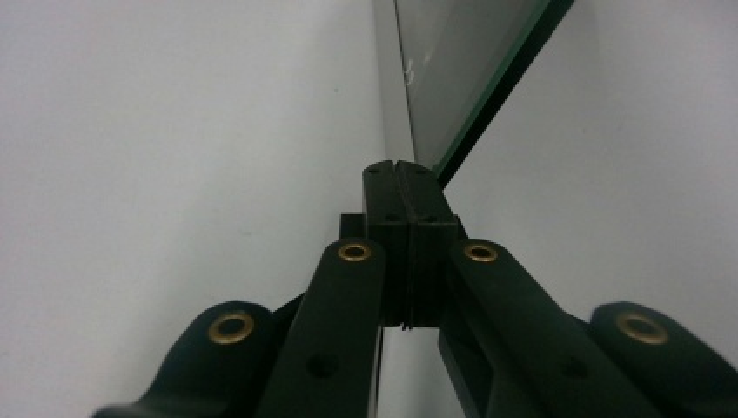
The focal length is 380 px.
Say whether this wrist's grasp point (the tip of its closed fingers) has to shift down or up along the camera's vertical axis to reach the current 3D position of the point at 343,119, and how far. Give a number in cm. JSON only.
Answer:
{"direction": "up", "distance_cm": 3.3}

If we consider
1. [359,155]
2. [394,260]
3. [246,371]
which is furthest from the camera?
[359,155]

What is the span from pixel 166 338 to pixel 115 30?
17.5cm

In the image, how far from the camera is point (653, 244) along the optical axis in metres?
0.121

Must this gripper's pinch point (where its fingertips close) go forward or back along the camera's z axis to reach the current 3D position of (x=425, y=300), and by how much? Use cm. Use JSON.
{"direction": "back", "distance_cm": 2.5}

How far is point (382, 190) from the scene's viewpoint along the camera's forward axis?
0.303 feet

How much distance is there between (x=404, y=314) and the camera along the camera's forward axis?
8.4 centimetres

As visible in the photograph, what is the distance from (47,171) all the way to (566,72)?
0.724ft

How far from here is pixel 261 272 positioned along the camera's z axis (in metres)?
0.124

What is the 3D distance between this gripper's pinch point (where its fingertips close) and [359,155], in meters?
0.043

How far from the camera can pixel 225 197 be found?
0.460 feet

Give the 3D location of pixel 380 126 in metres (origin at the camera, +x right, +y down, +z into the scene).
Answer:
(0.004, -0.034, 0.153)

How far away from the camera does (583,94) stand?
155 millimetres

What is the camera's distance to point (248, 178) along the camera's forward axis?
14.4cm

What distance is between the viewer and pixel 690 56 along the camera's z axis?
16.2cm

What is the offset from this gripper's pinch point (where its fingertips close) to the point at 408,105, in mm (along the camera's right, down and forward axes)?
(11, -38, 48)

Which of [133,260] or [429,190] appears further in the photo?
[133,260]

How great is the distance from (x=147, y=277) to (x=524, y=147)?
0.143 metres

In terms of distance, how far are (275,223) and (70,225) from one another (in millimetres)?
78

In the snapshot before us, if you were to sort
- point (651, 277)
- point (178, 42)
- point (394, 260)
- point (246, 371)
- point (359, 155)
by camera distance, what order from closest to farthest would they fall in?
1. point (246, 371)
2. point (394, 260)
3. point (651, 277)
4. point (359, 155)
5. point (178, 42)

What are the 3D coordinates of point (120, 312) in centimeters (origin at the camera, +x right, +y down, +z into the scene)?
(-8.0, 3.3, 12.0)

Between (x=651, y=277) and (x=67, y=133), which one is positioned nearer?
(x=651, y=277)

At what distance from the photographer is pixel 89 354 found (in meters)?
0.114

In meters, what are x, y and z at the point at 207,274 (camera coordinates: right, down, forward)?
(-0.054, 0.022, 0.125)

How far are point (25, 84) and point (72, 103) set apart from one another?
3.3 cm

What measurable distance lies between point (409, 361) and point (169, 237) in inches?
3.64

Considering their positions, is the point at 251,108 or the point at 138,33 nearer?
the point at 251,108
